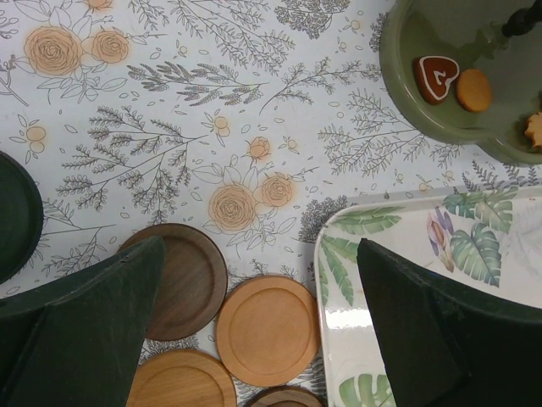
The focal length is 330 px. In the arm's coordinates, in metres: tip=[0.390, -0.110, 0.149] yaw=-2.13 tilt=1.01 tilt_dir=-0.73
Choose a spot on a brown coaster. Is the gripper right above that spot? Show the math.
Brown coaster: at (190, 296)
Going straight down, the gripper lands at: (223, 245)
Error right in the picture ≈ -0.025 m
Error up in the picture ≈ -0.041 m
Picture right, in the arm's axes = (cos(yaw), sin(yaw)) = (cos(-2.13), sin(-2.13)) = (-0.531, -0.848)
Picture up, in the arm's axes = (-sin(yaw), cos(yaw)) = (0.848, -0.531)
Move = error right · picture right + error up · picture up = -0.025 · (-0.531, -0.848) + (-0.041) · (0.848, -0.531) = (-0.021, 0.043) m
Target = tip + move = (0.390, -0.110) + (-0.021, 0.043) = (0.369, -0.067) m
Length of the move = √((-0.021)² + 0.043²) = 0.048 m
Lined up (within 0.02 m)? 0.048 ≥ 0.02, so no
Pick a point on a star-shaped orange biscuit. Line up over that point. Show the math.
Star-shaped orange biscuit: at (533, 131)
Going straight down, the gripper lands at: (223, 245)
Error right in the picture ≈ 0.310 m
Error up in the picture ≈ 0.114 m
Picture right, in the arm's axes = (cos(yaw), sin(yaw)) = (cos(-2.13), sin(-2.13)) = (-0.531, -0.848)
Picture up, in the arm's axes = (-sin(yaw), cos(yaw)) = (0.848, -0.531)
Move = error right · picture right + error up · picture up = 0.310 · (-0.531, -0.848) + 0.114 · (0.848, -0.531) = (-0.068, -0.323) m
Target = tip + move = (0.390, -0.110) + (-0.068, -0.323) = (0.322, -0.433) m
Length of the move = √((-0.068)² + (-0.323)²) = 0.330 m
Lined up to begin with (within 0.02 m)? 0.330 ≥ 0.02, so no
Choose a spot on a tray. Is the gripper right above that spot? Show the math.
Tray: at (432, 231)
Going straight down, the gripper lands at: (223, 245)
Error right in the picture ≈ 0.196 m
Error up in the picture ≈ 0.013 m
Picture right, in the arm's axes = (cos(yaw), sin(yaw)) = (cos(-2.13), sin(-2.13)) = (-0.531, -0.848)
Picture up, in the arm's axes = (-sin(yaw), cos(yaw)) = (0.848, -0.531)
Move = error right · picture right + error up · picture up = 0.196 · (-0.531, -0.848) + 0.013 · (0.848, -0.531) = (-0.093, -0.173) m
Target = tip + move = (0.390, -0.110) + (-0.093, -0.173) = (0.297, -0.283) m
Length of the move = √((-0.093)² + (-0.173)²) = 0.196 m
Lined up (within 0.02 m)? 0.196 ≥ 0.02, so no
